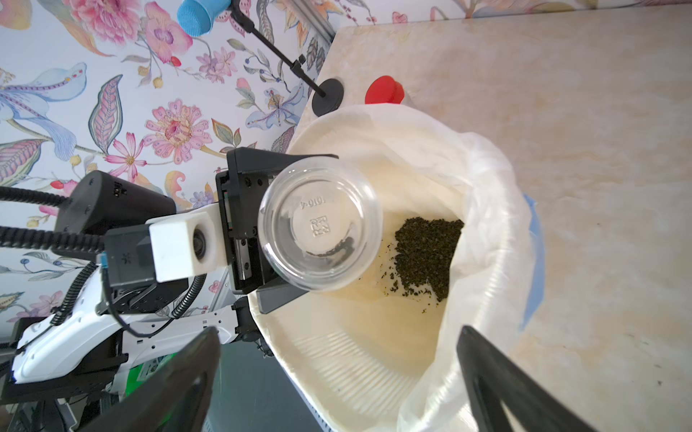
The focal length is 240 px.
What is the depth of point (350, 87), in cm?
68.6
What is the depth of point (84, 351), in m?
0.296
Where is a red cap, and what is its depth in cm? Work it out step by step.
Pixel: (385, 92)
Endpoints: (367, 89), (403, 89)
Size in pixels = 403 - 367 = 36 px
Physical size ≈ 6.7 cm
Depth = focal length × physical size / size in pixels = 240 × 6.7 / 36 = 44.7 cm
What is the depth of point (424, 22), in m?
0.579
